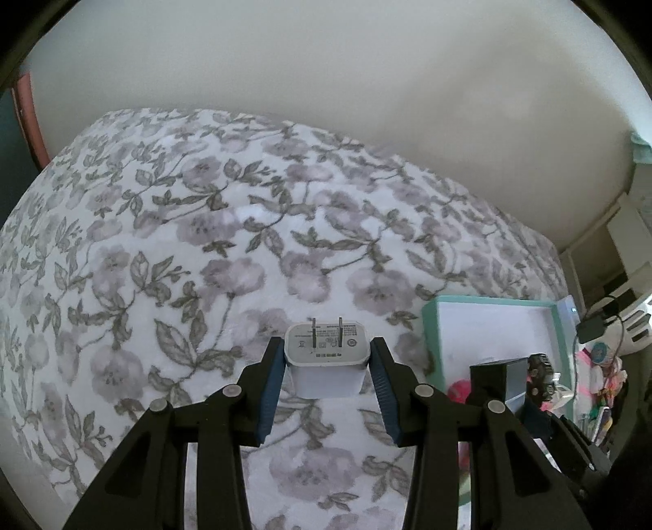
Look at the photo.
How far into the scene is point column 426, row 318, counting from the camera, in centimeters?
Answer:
Around 25.2 cm
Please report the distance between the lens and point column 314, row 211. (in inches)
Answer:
Around 11.6 in
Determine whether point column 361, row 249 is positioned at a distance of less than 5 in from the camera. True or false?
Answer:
False
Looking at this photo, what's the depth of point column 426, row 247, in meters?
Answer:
Around 0.302 m
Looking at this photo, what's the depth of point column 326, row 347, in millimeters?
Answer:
Around 103 mm
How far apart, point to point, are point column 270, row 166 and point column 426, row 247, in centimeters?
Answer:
Around 24.1 cm
